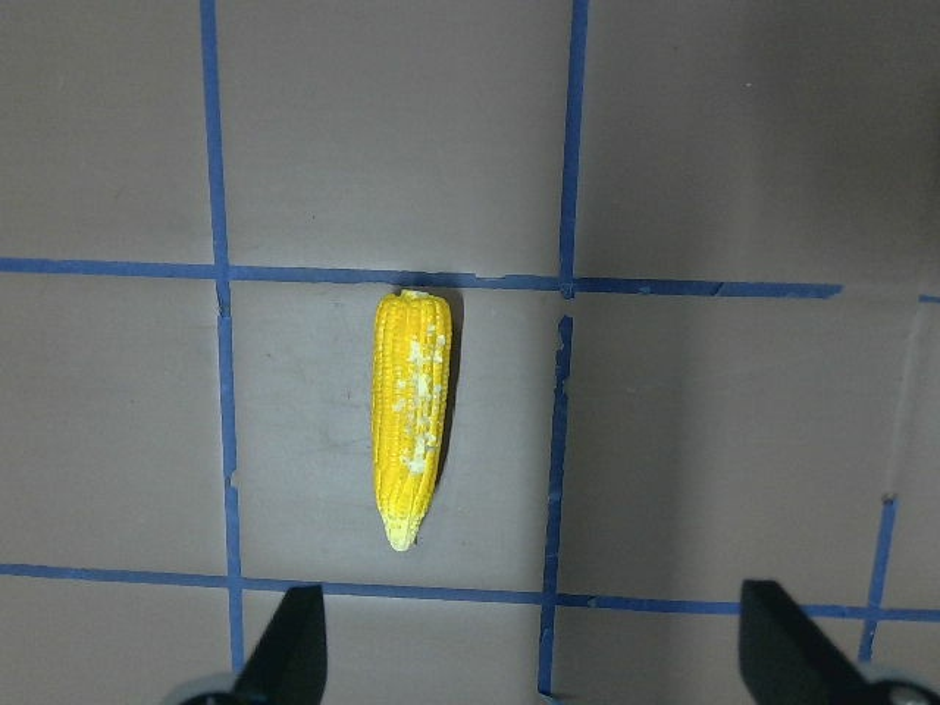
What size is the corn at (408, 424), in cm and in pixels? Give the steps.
Actual size ≈ 18.2 cm
Opposite edges: (403, 550), (414, 292)
Apparent size = √((414 − 403)² + (550 − 292)²) = 258 px
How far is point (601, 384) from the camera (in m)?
0.48
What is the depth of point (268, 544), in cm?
51.6
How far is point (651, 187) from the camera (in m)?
0.45
